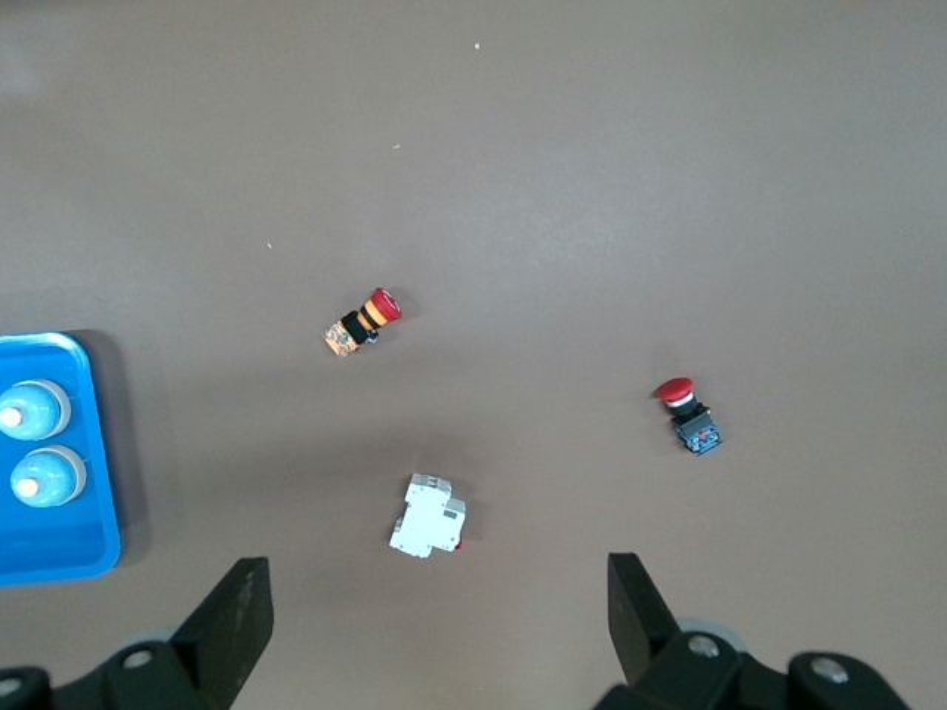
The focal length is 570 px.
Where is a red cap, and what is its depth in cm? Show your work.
Pixel: (386, 303)
Endpoints: (374, 290), (397, 319)
Apparent size = √((397 − 374)² + (319 − 290)²) = 37 px
True size ≈ 3.7 cm
Depth = focal length × true size / apparent size = 570 × 3.7 / 37 = 57.0 cm
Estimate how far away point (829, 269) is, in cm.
60.4
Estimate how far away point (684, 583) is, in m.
0.647
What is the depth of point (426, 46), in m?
0.571
